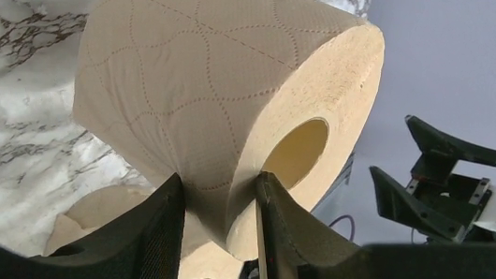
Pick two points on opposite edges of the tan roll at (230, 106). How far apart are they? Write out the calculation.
True size ≈ 14.1 cm
Opposite edges: (82, 38), (346, 159)
Apparent size = sqrt((346 - 82)^2 + (159 - 38)^2) = 290 px
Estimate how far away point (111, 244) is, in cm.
7.7
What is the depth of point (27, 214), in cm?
25.3
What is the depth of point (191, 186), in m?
0.132
